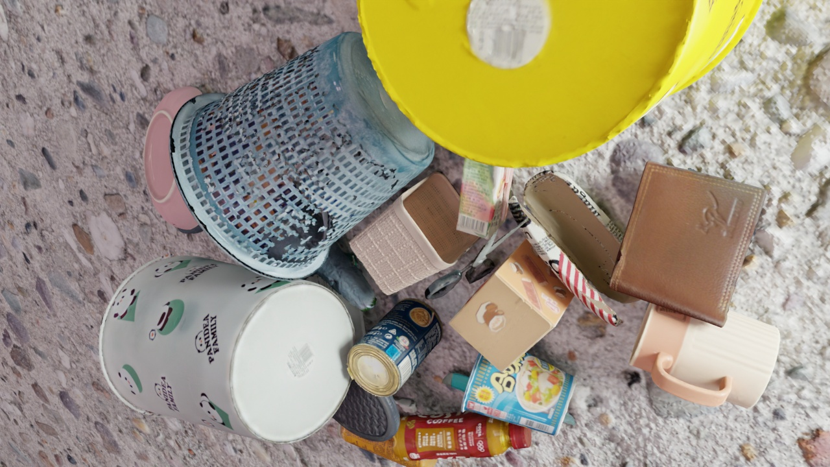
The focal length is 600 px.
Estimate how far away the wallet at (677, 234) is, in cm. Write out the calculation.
Edges: (709, 175), (666, 308)
True span across the view ≈ 12.2 cm
Span in pixels = √((709 − 666)² + (308 − 175)²) = 140 px
Depth = focal length × true span / span in pixels = 600 × 12.2 / 140 = 52.3 cm
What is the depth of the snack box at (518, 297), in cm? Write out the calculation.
Edges: (549, 267), (473, 347)
True span across the view ≈ 11.7 cm
Span in pixels = √((549 − 473)² + (347 − 267)²) = 110 px
Depth = focal length × true span / span in pixels = 600 × 11.7 / 110 = 63.8 cm
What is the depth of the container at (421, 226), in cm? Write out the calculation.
Edges: (362, 265), (459, 196)
True span across the view ≈ 13.3 cm
Span in pixels = √((459 − 362)² + (265 − 196)²) = 119 px
Depth = focal length × true span / span in pixels = 600 × 13.3 / 119 = 67.1 cm
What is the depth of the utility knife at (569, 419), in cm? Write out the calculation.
Edges: (444, 376), (575, 420)
True span across the view ≈ 17.3 cm
Span in pixels = √((575 − 444)² + (420 − 376)²) = 138 px
Depth = focal length × true span / span in pixels = 600 × 17.3 / 138 = 75.2 cm
